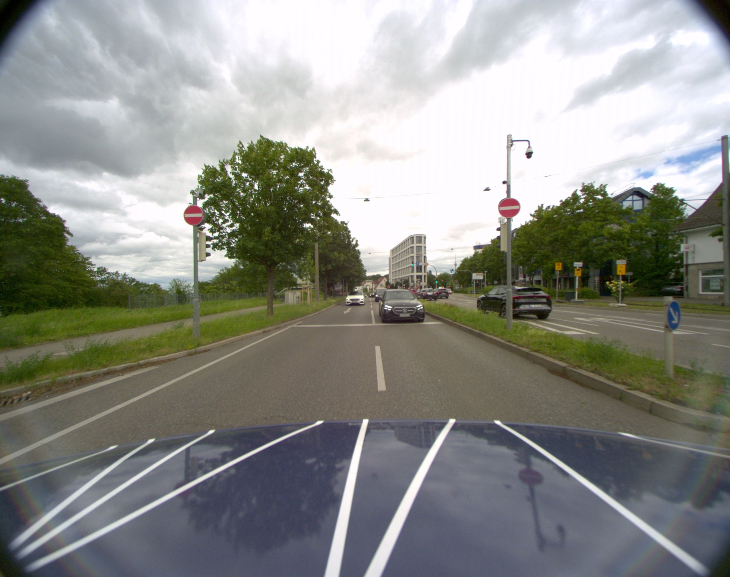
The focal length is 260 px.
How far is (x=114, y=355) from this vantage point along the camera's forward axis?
18.2 feet

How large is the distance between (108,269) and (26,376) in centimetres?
10534

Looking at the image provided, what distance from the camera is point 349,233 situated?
30.2 metres

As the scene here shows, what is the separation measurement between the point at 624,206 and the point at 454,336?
34.6 meters

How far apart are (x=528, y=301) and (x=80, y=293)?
54.6 meters

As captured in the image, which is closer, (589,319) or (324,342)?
(324,342)

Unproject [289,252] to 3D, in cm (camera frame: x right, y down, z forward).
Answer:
(-381, -195, 1268)

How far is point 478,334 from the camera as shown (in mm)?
7954

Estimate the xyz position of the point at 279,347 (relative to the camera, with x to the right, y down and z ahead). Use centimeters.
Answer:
(-261, 167, 772)

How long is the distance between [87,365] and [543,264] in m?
48.9

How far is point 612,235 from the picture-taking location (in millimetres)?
30560

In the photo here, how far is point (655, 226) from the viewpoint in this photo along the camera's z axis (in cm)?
2913

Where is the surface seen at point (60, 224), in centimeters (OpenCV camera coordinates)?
(-2922, -639, 2446)

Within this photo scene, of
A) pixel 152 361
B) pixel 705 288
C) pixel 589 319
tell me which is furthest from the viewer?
pixel 705 288

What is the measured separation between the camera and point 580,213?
3159cm

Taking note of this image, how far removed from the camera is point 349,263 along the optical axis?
3139 centimetres

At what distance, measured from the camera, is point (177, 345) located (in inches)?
272

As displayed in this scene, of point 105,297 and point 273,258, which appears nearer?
point 273,258

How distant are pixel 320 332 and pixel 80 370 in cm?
630

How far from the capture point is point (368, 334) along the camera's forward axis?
9.62 m

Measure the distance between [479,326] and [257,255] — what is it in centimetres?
908

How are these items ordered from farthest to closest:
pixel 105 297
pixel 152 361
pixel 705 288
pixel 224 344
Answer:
pixel 105 297, pixel 705 288, pixel 224 344, pixel 152 361

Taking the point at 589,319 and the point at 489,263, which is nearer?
the point at 589,319
